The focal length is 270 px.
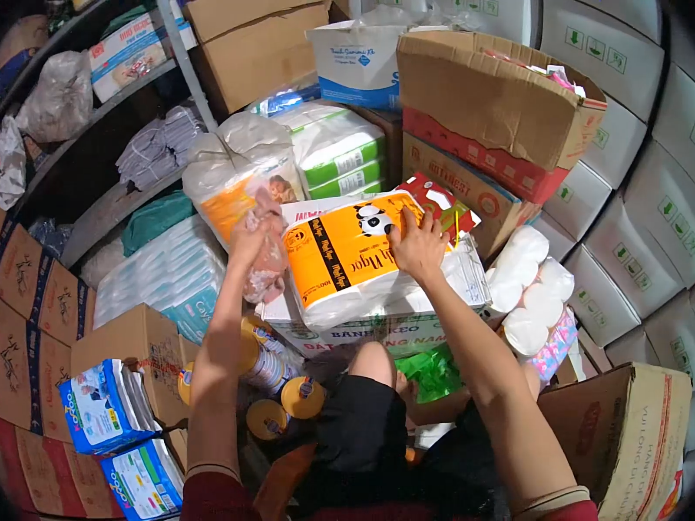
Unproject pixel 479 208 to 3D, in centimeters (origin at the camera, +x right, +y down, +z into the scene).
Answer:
(33.1, -13.0, 60.8)

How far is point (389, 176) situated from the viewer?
1.019 m

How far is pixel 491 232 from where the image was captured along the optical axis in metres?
0.608

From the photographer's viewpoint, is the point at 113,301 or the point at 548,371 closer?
the point at 548,371

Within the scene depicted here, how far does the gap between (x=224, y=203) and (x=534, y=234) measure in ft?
2.867

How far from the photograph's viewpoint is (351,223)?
50.1cm

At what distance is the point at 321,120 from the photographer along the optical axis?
826mm

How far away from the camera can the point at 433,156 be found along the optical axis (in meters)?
0.662

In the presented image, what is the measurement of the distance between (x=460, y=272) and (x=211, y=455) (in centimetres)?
55.5

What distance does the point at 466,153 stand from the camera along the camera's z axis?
1.804ft

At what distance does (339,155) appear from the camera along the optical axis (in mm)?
745

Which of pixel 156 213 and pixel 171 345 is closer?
pixel 171 345

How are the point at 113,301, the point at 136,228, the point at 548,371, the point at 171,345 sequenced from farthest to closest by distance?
the point at 136,228
the point at 113,301
the point at 171,345
the point at 548,371

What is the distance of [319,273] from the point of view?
453 mm

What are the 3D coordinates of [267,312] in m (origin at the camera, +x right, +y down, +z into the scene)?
(-0.169, 0.109, 0.543)

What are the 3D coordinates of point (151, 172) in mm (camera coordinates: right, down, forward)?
(-840, -381, 871)

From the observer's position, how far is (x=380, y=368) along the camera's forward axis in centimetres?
48.0

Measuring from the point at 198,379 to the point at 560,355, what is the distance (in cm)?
96.7

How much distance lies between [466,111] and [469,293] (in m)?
0.382

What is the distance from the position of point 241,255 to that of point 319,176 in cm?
44.0

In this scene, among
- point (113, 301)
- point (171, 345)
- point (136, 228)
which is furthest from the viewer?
point (136, 228)

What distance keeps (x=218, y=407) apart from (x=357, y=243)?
0.347m
